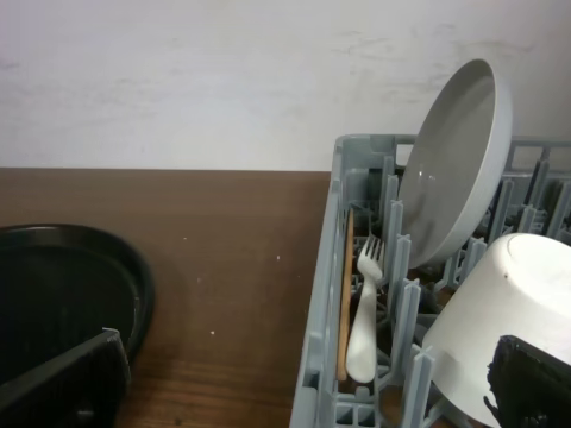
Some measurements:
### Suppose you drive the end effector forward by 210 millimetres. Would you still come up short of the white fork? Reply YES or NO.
NO

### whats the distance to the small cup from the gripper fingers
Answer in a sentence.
The distance from the fingertips to the small cup is 124 millimetres.

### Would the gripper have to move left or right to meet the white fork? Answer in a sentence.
To reach the white fork, the hand has to go right.

